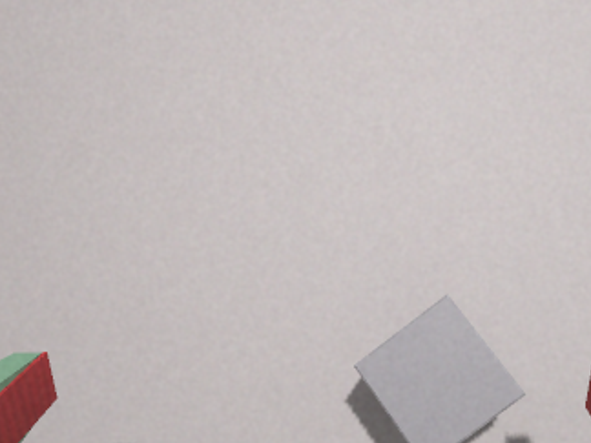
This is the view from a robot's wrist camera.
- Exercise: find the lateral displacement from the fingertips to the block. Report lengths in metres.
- 0.028 meters to the right.
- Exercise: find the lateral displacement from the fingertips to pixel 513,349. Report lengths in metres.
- 0.054 meters to the right.
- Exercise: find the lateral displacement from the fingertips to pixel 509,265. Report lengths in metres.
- 0.054 meters to the right.
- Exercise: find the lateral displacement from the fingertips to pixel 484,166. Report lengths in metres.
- 0.047 meters to the right.
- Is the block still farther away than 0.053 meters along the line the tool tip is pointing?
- No
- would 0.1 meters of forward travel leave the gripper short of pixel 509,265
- No
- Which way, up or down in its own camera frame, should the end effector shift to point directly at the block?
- Direction: down.
